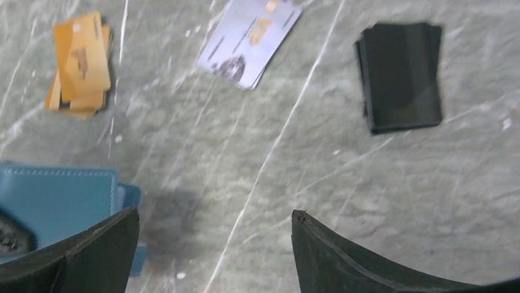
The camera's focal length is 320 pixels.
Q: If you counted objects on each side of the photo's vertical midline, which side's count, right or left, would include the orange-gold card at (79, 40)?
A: left
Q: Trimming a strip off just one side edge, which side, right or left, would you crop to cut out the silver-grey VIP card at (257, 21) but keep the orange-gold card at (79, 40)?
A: right
